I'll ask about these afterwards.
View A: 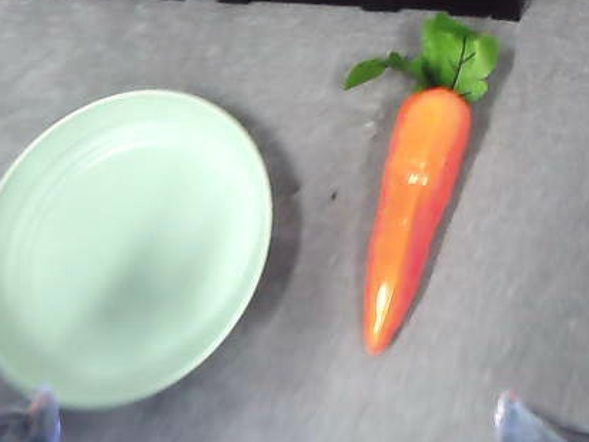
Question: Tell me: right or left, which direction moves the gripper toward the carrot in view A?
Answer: right

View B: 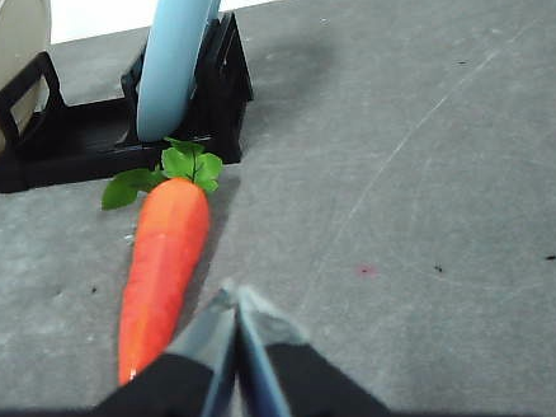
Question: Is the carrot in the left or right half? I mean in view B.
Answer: left

